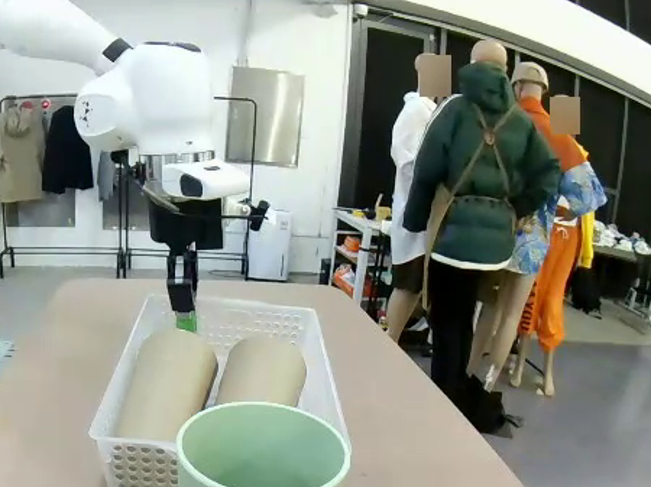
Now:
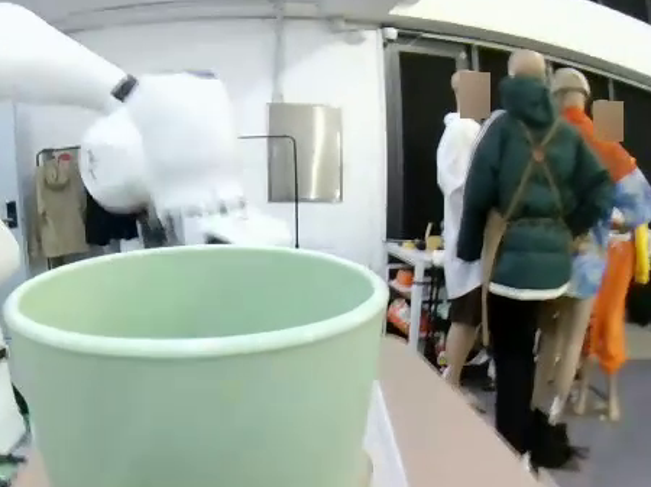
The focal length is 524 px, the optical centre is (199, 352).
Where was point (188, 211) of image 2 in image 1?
[167, 158]
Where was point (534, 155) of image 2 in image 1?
[486, 138]
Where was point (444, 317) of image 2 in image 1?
[388, 283]
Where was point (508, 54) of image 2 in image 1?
[474, 40]
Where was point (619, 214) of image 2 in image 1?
[566, 202]
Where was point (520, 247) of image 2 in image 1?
[464, 222]
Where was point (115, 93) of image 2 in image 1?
[106, 52]
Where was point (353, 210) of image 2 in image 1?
[307, 175]
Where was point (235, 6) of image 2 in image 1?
out of view
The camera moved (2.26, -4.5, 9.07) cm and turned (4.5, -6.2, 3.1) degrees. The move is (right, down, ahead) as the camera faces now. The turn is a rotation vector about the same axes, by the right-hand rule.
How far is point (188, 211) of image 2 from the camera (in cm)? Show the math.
In image 1: (167, 158)
Lens distortion: too large to triangulate
Depth: about 44.6 cm
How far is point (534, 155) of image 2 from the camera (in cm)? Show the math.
In image 1: (486, 138)
Lens distortion: too large to triangulate
Depth: about 145.4 cm
